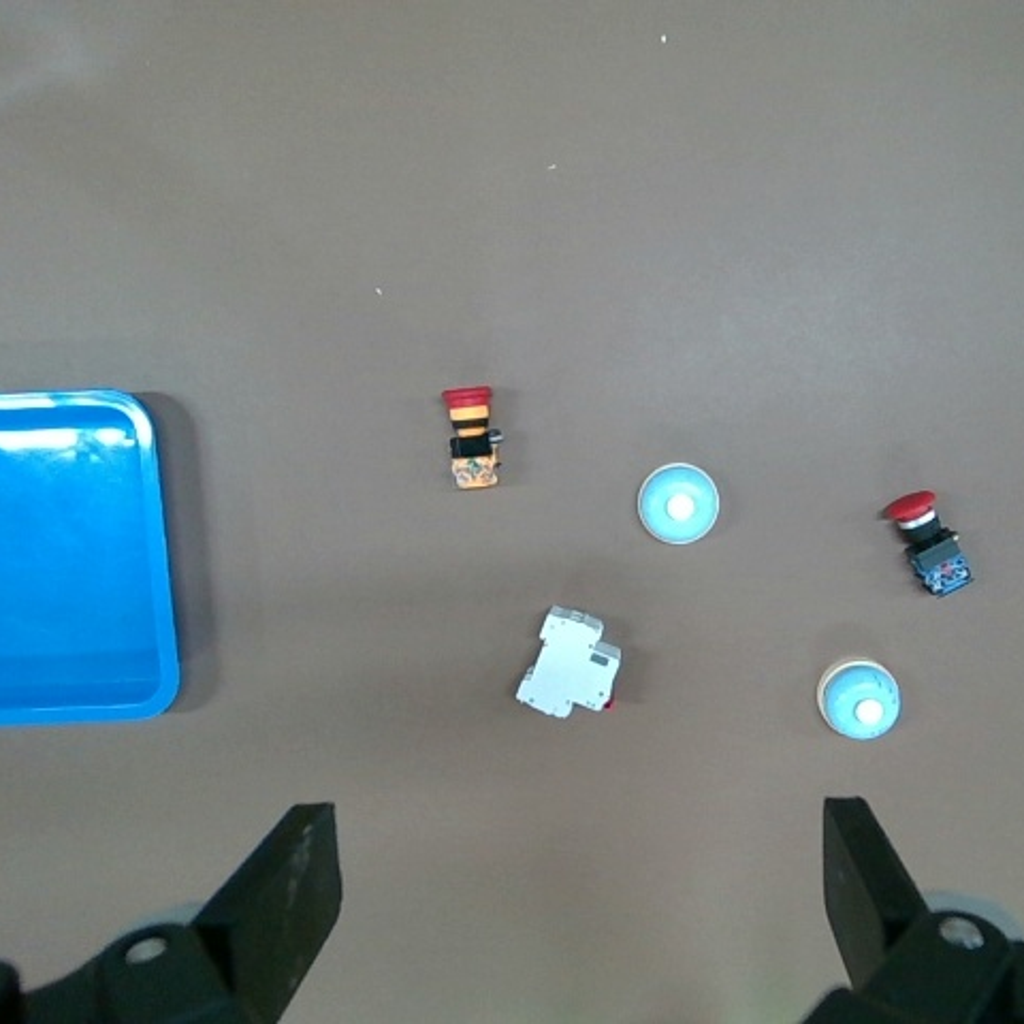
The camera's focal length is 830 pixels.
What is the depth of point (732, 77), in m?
0.631
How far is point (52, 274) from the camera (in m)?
0.653
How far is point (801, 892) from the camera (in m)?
0.697
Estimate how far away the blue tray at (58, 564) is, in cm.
66.1
